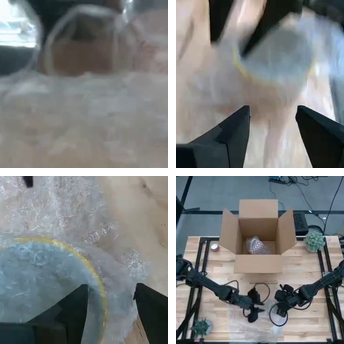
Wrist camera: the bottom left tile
What move do the gripper fingers need, in their own frame, to reach the mug at [19, 291] in cm? Number only. Count right and down and forward as positive.
-6.8, +0.5, +0.6
